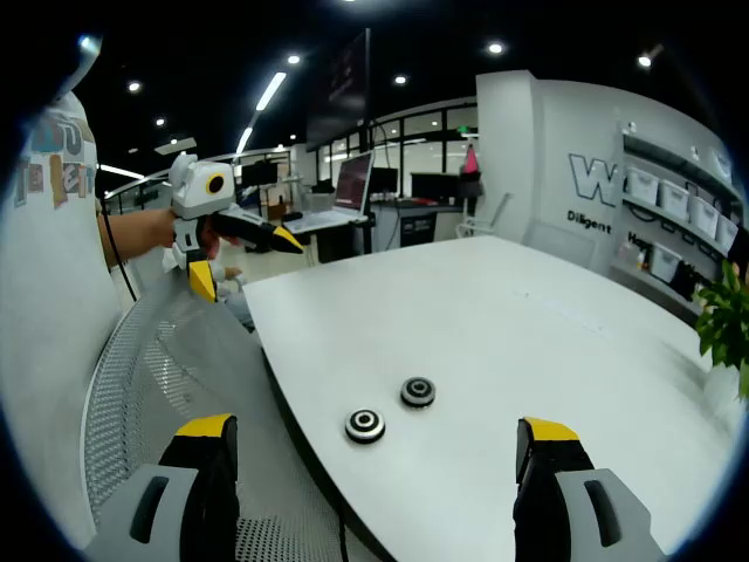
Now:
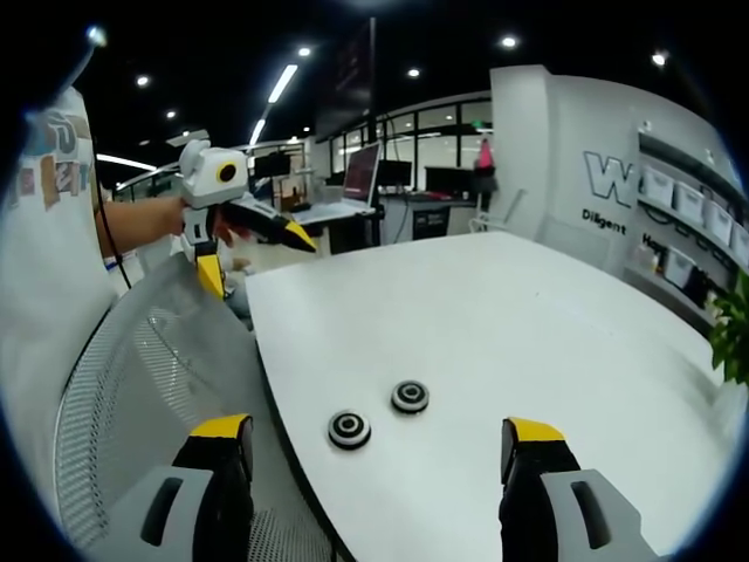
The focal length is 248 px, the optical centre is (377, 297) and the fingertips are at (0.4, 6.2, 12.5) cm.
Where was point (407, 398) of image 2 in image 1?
[416, 393]
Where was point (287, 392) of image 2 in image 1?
[299, 392]
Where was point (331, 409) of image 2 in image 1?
[346, 406]
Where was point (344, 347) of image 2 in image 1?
[350, 348]
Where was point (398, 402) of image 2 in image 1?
[407, 397]
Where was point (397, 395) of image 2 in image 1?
[406, 390]
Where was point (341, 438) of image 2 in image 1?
[358, 433]
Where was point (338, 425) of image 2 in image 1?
[355, 421]
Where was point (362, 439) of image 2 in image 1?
[378, 434]
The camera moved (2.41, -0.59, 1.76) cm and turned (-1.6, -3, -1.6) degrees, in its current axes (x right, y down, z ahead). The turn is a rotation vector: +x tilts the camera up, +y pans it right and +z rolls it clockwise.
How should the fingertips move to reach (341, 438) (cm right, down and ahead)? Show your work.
In image 1: (358, 433)
Lens distortion: too large to triangulate
Depth ≈ 20.9 cm
Right of the camera ≈ -3.5 cm
Down from the camera ≈ 13.5 cm
From the fingertips = (right, down, depth) − fingertips = (-3.5, 13.5, 20.9) − (0.4, 6.2, 12.5) = (-3.9, 7.3, 8.4) cm
Between the fingers? no
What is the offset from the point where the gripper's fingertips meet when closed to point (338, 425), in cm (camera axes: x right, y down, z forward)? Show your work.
In image 1: (355, 421)
Lens distortion: small
Corrected for the turn = (355, 421) rotated by (1.6, 3, 1.6) degrees = (365, 412)
Parallax in x = 365 − 338 = 27 px
Pixels from centre = 365 − 377 = -12 px
Depth = (focal length × move right − pixels from centre × move ahead) / parallax = (248 × 2.41 − (-12) × 1.76) / 27 = (597.68 − (-21.12)) / 27 = 618.8 / 27 = 22.9 cm
Right of the camera ≈ -4.0 cm
Down from the camera ≈ 13.2 cm
From the fingertips = (right, down, depth) − fingertips = (-4.0, 13.2, 22.9) − (0.4, 6.2, 12.5) = (-4.4, 7.0, 10.4) cm
Between the fingers? no
